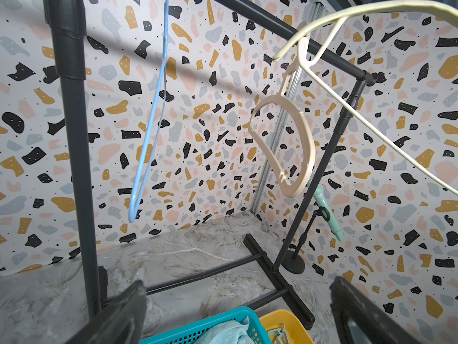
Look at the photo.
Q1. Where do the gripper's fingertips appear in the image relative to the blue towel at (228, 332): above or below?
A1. above

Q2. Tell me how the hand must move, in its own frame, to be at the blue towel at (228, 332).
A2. 2.1 centimetres left; 40.6 centimetres down; 18.3 centimetres forward

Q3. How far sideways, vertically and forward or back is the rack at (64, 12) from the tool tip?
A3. 17.1 centimetres left; 14.0 centimetres up; 17.7 centimetres forward

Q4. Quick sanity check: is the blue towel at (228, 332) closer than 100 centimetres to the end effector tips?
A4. yes

